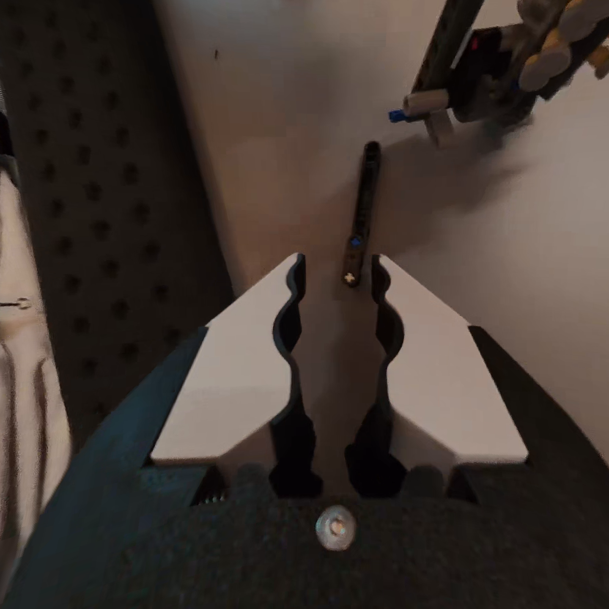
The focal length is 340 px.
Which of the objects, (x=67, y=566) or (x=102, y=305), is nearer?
(x=67, y=566)

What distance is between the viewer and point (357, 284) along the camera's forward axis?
16.1 cm

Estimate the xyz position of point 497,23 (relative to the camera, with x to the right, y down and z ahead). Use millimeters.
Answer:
(95, -137, 151)

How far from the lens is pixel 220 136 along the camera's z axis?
7.59 inches

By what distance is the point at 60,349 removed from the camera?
0.19 m

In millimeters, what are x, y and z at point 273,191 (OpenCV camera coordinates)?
(-15, -60, 182)

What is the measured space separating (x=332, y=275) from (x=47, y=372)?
0.18m

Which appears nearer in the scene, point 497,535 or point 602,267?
point 497,535

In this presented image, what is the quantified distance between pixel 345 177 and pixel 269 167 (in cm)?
4.2

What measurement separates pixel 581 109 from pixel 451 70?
0.262ft

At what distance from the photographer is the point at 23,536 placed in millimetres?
224

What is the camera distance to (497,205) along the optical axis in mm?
148

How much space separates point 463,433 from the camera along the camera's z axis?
0.211 ft

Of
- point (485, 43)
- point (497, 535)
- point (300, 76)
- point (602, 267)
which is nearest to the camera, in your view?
point (497, 535)

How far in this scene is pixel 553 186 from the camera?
5.55 inches

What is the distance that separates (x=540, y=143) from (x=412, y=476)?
16.2 centimetres

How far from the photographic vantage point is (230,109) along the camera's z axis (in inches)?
7.56

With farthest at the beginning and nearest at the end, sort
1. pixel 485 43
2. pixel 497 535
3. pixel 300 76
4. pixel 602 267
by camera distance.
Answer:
1. pixel 300 76
2. pixel 602 267
3. pixel 485 43
4. pixel 497 535

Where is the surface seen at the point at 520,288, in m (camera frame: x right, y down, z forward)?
(0.099, -0.007, 0.144)

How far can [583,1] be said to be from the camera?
0.214 ft

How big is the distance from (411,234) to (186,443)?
132 millimetres

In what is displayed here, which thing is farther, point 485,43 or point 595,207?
point 595,207

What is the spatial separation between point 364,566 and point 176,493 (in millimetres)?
33
